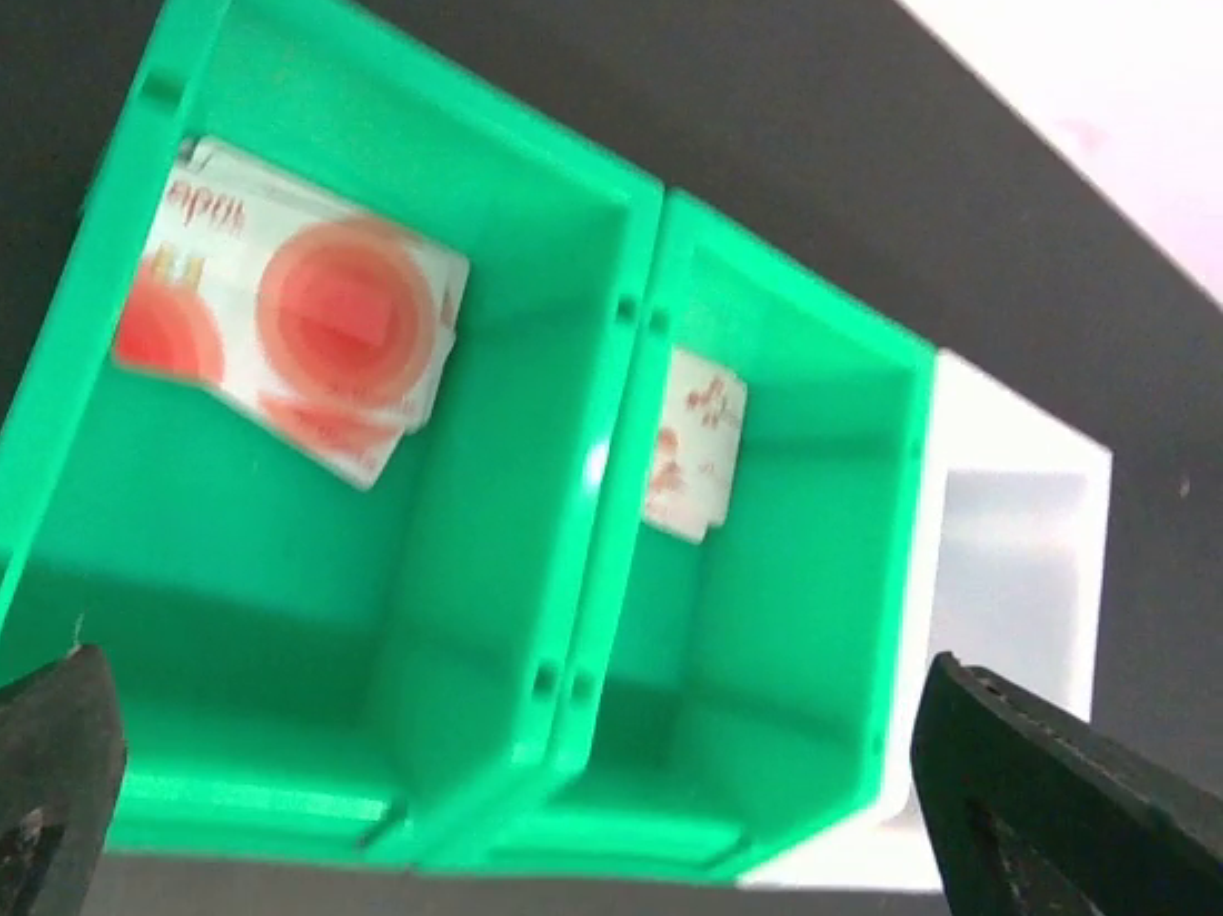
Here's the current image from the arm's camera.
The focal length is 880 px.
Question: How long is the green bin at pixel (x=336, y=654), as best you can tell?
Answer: Approximately 0.181 m.

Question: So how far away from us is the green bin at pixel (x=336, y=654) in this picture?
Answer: It's 0.244 m away.

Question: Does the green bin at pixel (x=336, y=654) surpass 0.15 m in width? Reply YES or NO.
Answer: NO.

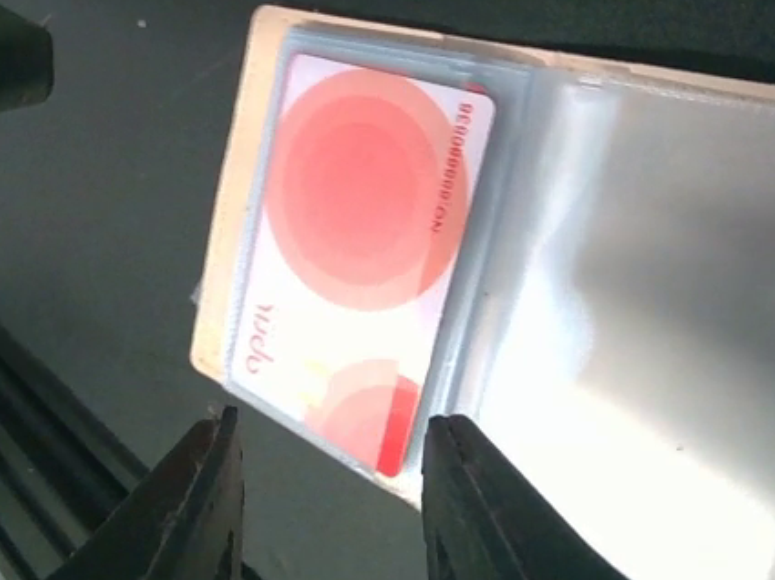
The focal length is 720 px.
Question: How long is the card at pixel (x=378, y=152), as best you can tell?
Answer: Approximately 0.087 m.

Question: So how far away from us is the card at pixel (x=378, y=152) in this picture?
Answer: It's 0.157 m away.

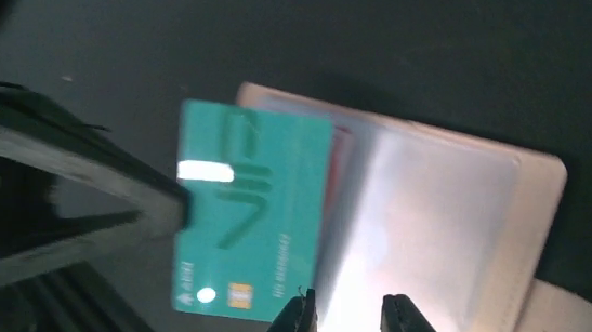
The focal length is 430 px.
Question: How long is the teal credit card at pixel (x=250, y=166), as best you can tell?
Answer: Approximately 0.082 m.

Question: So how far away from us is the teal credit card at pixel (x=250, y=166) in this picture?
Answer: It's 0.156 m away.

